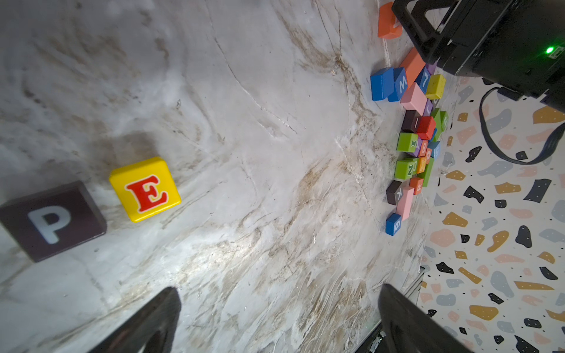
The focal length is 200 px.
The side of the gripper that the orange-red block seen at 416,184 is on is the right.
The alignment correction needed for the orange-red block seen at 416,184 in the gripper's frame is 27 centimetres to the right and 9 centimetres down.
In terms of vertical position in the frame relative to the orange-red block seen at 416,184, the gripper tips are further down.
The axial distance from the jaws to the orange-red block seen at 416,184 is 29 centimetres.
